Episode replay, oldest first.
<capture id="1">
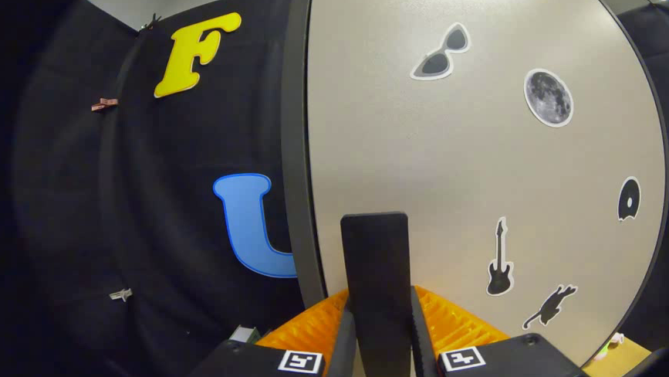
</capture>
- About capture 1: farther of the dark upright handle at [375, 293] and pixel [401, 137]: Pixel [401, 137].
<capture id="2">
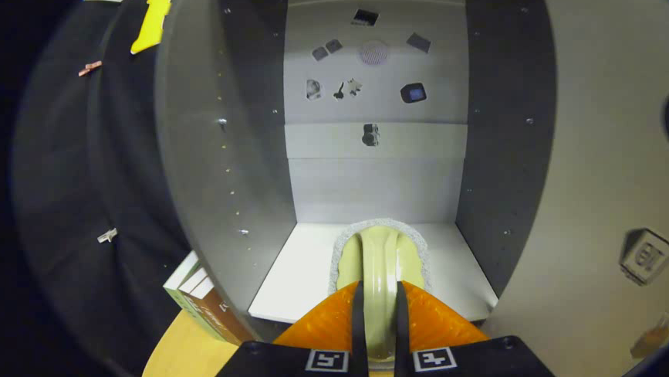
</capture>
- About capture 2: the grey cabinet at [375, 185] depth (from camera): 0.509 metres.
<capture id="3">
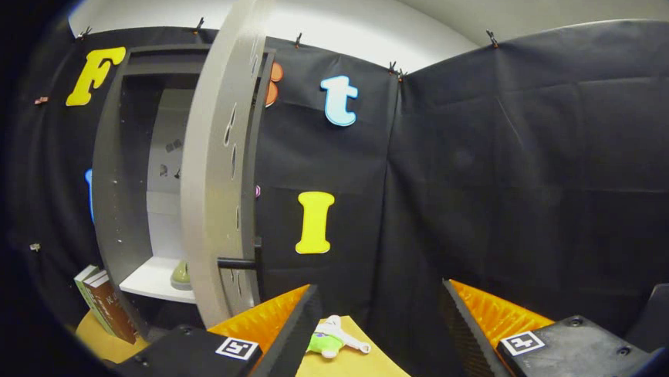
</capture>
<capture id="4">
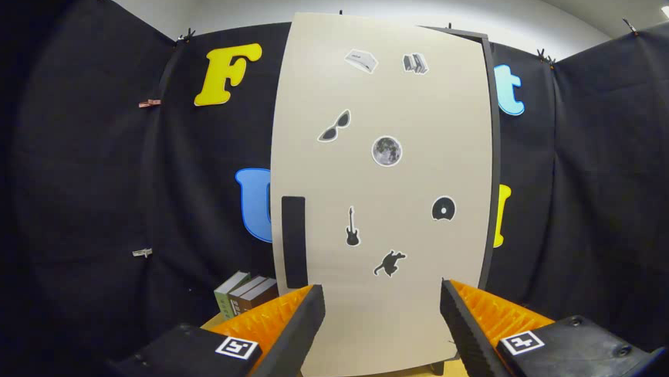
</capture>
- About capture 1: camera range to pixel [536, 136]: 0.118 metres.
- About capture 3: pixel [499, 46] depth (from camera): 0.567 metres.
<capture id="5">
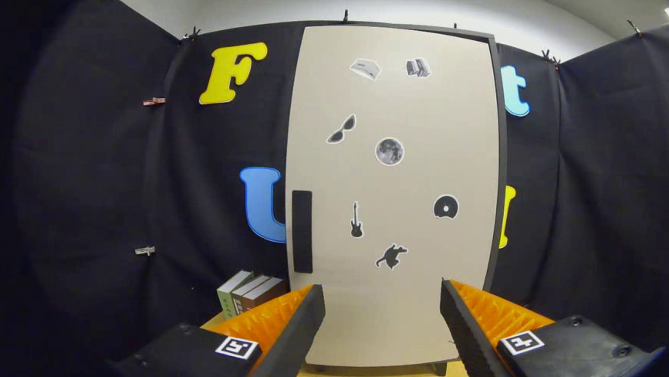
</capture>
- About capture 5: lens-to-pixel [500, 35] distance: 0.829 metres.
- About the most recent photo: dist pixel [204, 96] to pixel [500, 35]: 1.426 metres.
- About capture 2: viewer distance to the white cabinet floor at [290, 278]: 0.365 metres.
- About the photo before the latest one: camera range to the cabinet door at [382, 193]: 0.340 metres.
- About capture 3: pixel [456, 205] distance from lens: 0.823 metres.
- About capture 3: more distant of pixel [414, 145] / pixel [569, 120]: Pixel [414, 145].
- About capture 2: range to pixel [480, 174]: 0.370 metres.
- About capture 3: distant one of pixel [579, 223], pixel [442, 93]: Pixel [442, 93].
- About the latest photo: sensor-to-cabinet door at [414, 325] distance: 0.397 metres.
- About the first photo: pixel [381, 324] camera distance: 0.101 metres.
